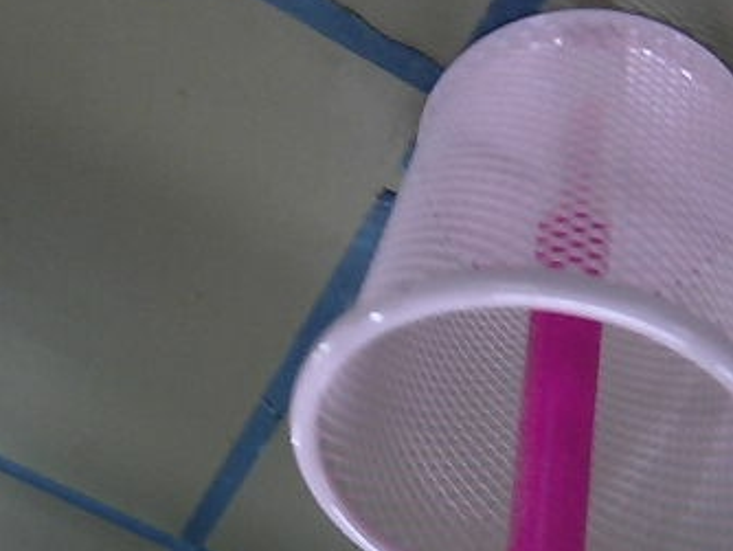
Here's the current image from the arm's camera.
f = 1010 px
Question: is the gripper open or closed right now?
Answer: can't tell, since no gripper fingers are visible in the photo.

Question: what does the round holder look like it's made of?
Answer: white-coated metal mesh

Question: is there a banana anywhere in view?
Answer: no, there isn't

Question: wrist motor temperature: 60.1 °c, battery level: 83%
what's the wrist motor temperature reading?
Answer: 60.1 °c

Question: Which is at a greater distance from the camera, the point at (308, 418) or the point at (211, 317)?
Answer: The point at (211, 317)

